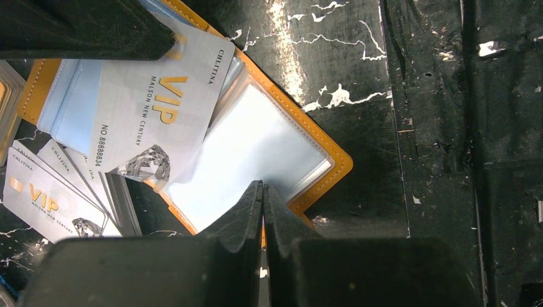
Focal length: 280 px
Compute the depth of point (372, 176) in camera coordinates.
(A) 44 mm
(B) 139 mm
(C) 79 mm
B
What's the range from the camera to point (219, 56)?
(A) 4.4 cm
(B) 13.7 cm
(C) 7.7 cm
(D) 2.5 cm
B
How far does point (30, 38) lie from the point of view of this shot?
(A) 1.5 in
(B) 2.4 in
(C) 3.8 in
C
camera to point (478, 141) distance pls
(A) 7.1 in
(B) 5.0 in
B
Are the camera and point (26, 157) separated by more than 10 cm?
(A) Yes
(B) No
A
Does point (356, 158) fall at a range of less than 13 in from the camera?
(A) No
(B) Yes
B
